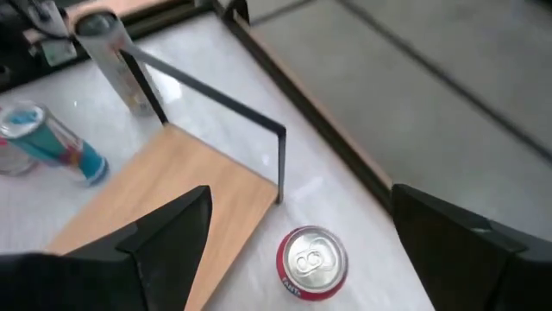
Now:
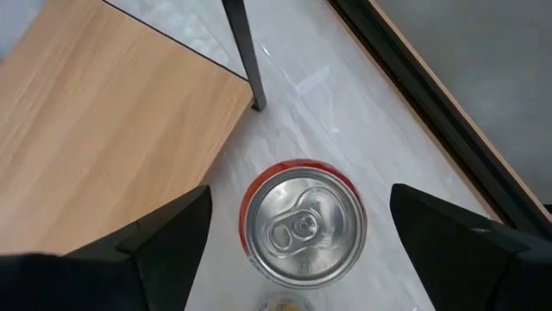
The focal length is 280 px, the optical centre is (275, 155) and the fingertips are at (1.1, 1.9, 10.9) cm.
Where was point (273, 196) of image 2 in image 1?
[295, 245]
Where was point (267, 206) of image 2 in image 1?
[292, 250]
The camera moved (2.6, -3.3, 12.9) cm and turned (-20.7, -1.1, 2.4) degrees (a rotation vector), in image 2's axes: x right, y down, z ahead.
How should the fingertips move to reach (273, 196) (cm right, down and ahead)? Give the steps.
In image 1: (295, 245)
Lens distortion: small
Without the rotation = (295, 245) rotated by (20.7, 1.1, -2.4) degrees = (301, 140)
Disparity in y = 140 - 196 = -56 px
Pixels from centre = 140 - 155 = -15 px
Depth = (focal length * move down - pixels from centre * move ahead) / disparity = (280 * (-3.3) - (-15) * 12.9) / (-56) = (-924 - (-193.5)) / (-56) = -730.5 / (-56) = 13.0 cm
Right of the camera = (x - centre x) * depth / focal length = (273 - 275) * 13.0 / 280 = -0.1 cm
Down from the camera = (y - centre y) * depth / focal length = (196 - 155) * 13.0 / 280 = 1.9 cm
From the fingertips = (right, down, depth) - fingertips = (-0.1, 1.9, 13.0) - (1.1, 1.9, 10.9) = (-1.2, 0.0, 2.1) cm
Between the fingers? no
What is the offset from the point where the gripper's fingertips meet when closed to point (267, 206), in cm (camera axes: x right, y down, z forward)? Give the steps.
In image 1: (292, 250)
Lens distortion: small
Without the rotation = (292, 250) rotated by (20.7, 1.1, -2.4) degrees = (298, 145)
Disparity in y = 145 - 206 = -61 px
Pixels from centre = 145 - 155 = -10 px
Depth = (focal length * move down - pixels from centre * move ahead) / disparity = (280 * (-3.3) - (-10) * 12.9) / (-61) = (-924 - (-129)) / (-61) = -795 / (-61) = 13.0 cm
Right of the camera = (x - centre x) * depth / focal length = (267 - 275) * 13.0 / 280 = -0.4 cm
Down from the camera = (y - centre y) * depth / focal length = (206 - 155) * 13.0 / 280 = 2.4 cm
From the fingertips = (right, down, depth) - fingertips = (-0.4, 2.4, 13.0) - (1.1, 1.9, 10.9) = (-1.5, 0.5, 2.1) cm
Between the fingers? no
